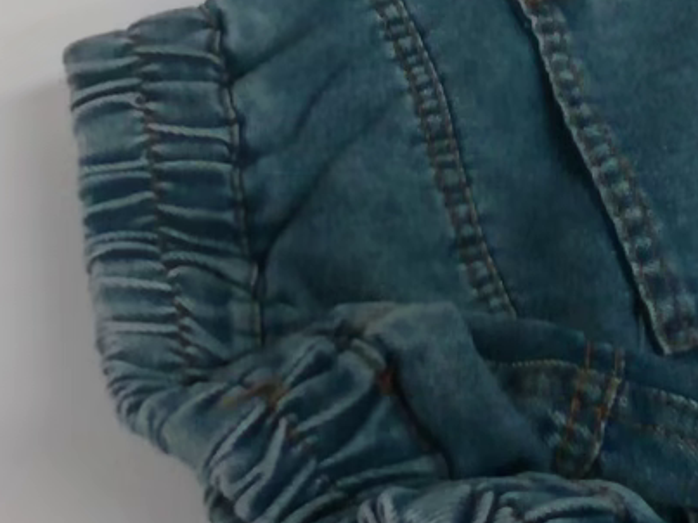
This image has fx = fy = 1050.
Q: I'd like the distance from the camera to the surface at column 613, row 148. Use centimeters.
A: 31.4 cm
Q: quick q: the surface at column 414, row 475 under 10 cm from the cam? Return a boolean.
A: False
Q: At what distance from the camera does the surface at column 307, row 338 appear? Use centimeters.
A: 29.0 cm
Q: Distance between the surface at column 613, row 148 and the surface at column 634, row 33 please
Use centimeters.
A: 4.1 cm
Q: Tell me: the surface at column 634, row 33 or the surface at column 430, row 439, which is nearer the camera?
A: The surface at column 430, row 439
